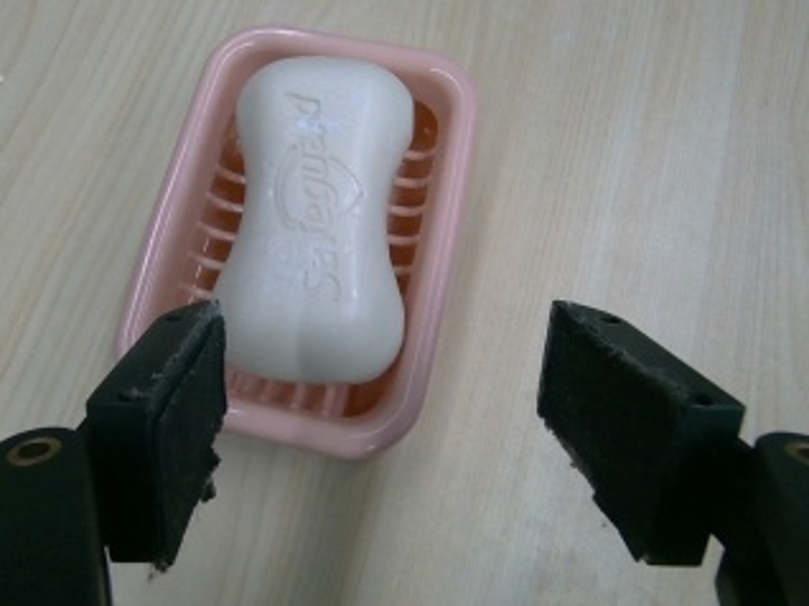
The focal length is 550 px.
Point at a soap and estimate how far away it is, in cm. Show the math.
Position in the image: (319, 230)
Endpoints: (305, 383), (321, 58)
Size in the image = √((321 - 305)² + (383 - 58)²) = 325 px
Physical size ≈ 8.8 cm
Distance from the camera = focal length · physical size / size in the image = 550 · 8.8 / 325 = 14.9 cm
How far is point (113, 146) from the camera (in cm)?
19.8
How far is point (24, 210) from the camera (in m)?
0.193
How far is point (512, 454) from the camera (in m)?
0.169
